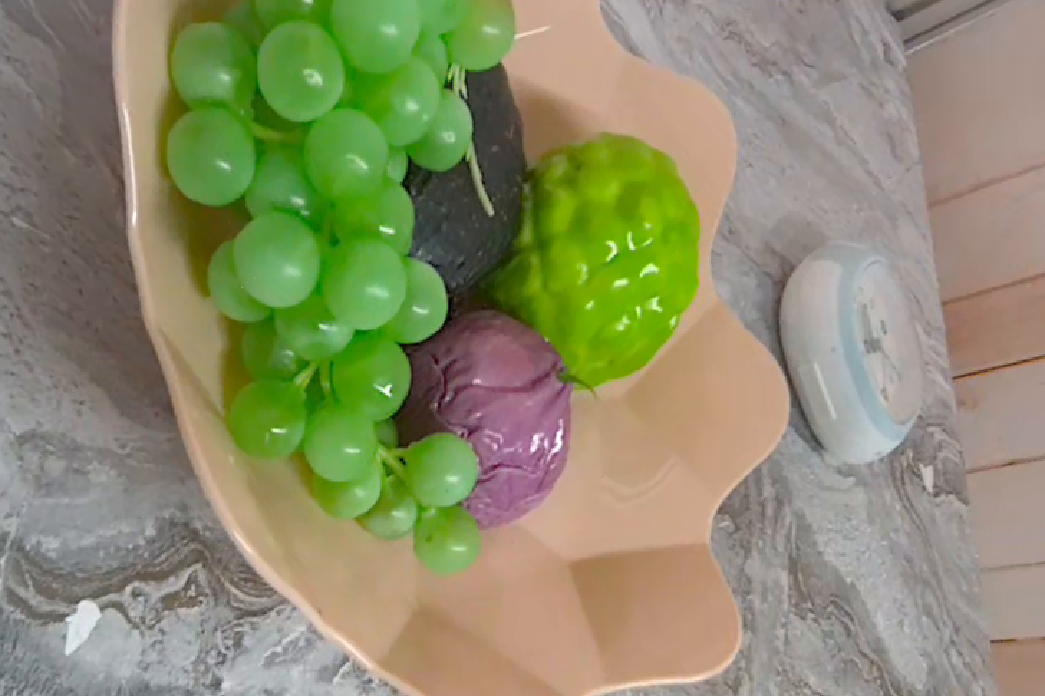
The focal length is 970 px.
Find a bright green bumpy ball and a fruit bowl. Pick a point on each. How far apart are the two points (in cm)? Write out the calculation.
Bright green bumpy ball: pixel (602, 276), depth ≈ 28.2 cm
Fruit bowl: pixel (592, 606), depth ≈ 30.5 cm
Offset in the image plane ≈ 9.3 cm
Depth offset = 30.5 - 28.2 = 2.3 cm
Total distance = √(offset in the image plane² + depth offset²) = √(9.3² + 2.3²) = 9.6 cm
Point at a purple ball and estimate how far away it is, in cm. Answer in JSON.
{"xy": [487, 391], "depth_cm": 26.3}
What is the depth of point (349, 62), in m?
0.200
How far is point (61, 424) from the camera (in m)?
0.239
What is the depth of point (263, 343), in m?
0.235
